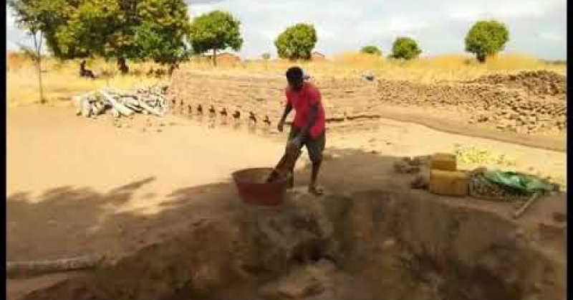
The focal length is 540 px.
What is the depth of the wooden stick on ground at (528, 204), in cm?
614.8
